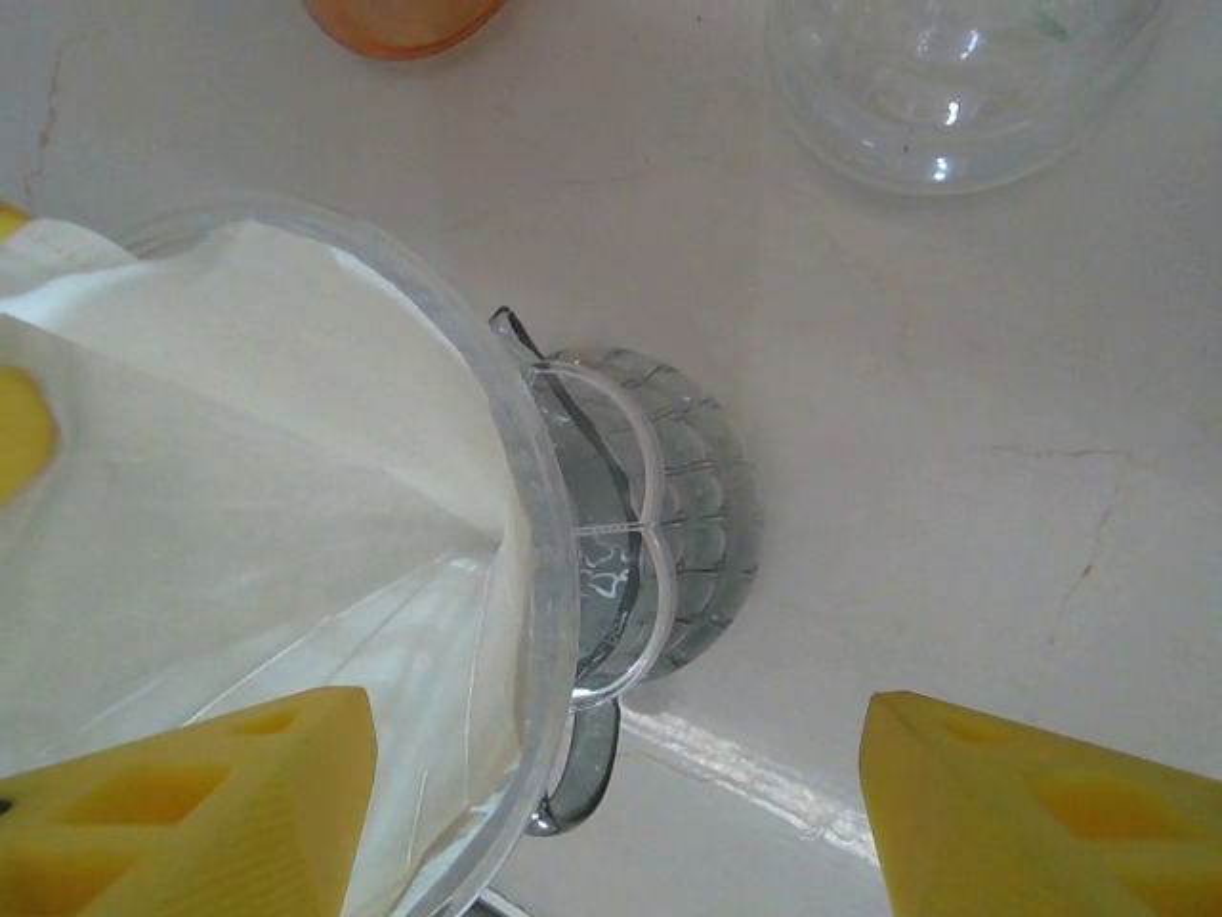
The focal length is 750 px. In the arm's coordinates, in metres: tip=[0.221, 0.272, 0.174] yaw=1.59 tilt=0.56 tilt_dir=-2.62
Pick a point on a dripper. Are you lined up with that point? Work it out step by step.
Dripper: pixel (541, 556)
Where the gripper would land: (755, 574)
Offset right in the image ≈ -0.007 m
Offset up in the image ≈ 0.022 m
Image right, in the arm's axes = (cos(yaw), sin(yaw)) = (cos(1.59), sin(1.59)) = (-0.019, 1.000)
Image up, in the arm's axes = (-sin(yaw), cos(yaw)) = (-1.000, -0.019)
Move = offset right × image right + offset up × image up = -0.007 × (-0.019, 1.000) + 0.022 × (-1.000, -0.019) = (-0.022, -0.007) m
Goal = tip + move = (0.221, 0.272) + (-0.022, -0.007) = (0.199, 0.265) m
Distance to move = √((-0.022)² + (-0.007)²) = 0.023 m
Lined up (within 0.02 m)? 0.023 ≥ 0.02, so no
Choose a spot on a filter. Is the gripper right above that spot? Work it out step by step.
Filter: pixel (230, 499)
Where the gripper would land: (755, 574)
Offset right in the image ≈ -0.077 m
Offset up in the image ≈ 0.026 m
Image right, in the arm's axes = (cos(yaw), sin(yaw)) = (cos(1.59), sin(1.59)) = (-0.019, 1.000)
Image up, in the arm's axes = (-sin(yaw), cos(yaw)) = (-1.000, -0.019)
Move = offset right × image right + offset up × image up = -0.077 × (-0.019, 1.000) + 0.026 × (-1.000, -0.019) = (-0.025, -0.077) m
Goal = tip + move = (0.221, 0.272) + (-0.025, -0.077) = (0.196, 0.195) m
Distance to move = √((-0.025)² + (-0.077)²) = 0.081 m
Lined up (within 0.02 m)? 0.081 ≥ 0.02, so no
